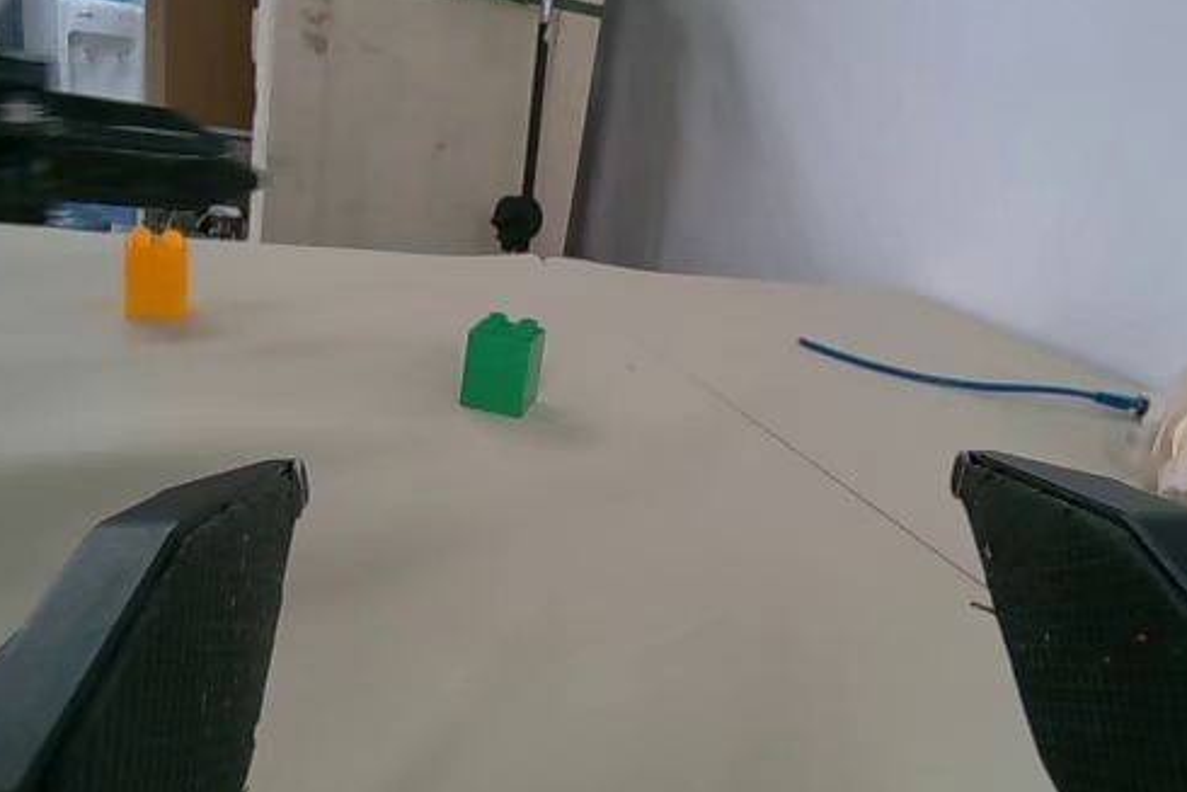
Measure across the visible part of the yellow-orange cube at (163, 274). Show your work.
Physical span ≈ 3.2 cm
Edge pixels: (124, 274), (187, 274)
Span in pixels = 187 - 124 = 63 px
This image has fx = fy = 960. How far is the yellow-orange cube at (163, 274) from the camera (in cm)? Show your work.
Depth = focal length * physical span / span in pixels = 960 * 3.2 / 63 = 48.8 cm
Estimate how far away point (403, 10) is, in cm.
113.6
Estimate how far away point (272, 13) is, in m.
1.097
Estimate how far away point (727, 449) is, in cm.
46.5
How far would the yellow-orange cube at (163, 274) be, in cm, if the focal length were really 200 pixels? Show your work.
Depth = focal length * physical span / span in pixels = 200 * 3.2 / 63 = 10.2 cm
